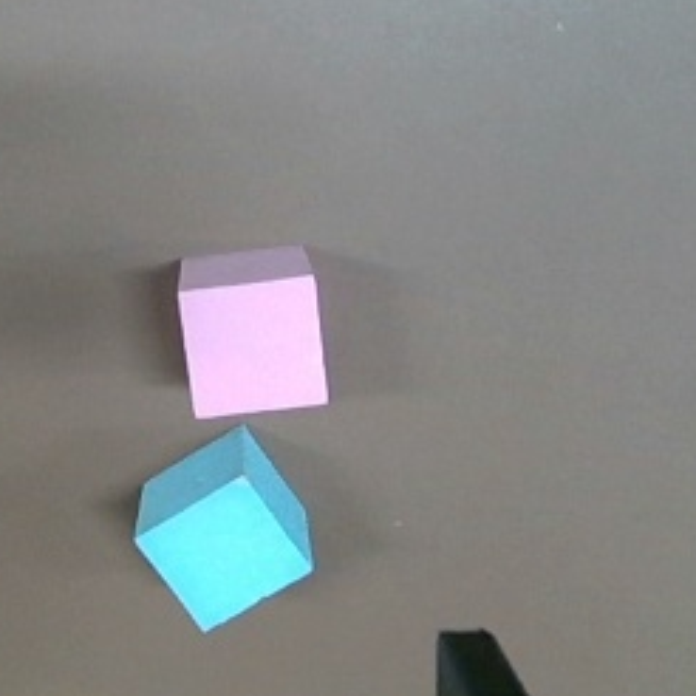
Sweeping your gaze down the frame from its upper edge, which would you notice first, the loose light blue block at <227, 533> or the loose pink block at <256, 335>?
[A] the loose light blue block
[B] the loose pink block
[B] the loose pink block
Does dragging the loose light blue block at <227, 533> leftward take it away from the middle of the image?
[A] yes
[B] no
[A] yes
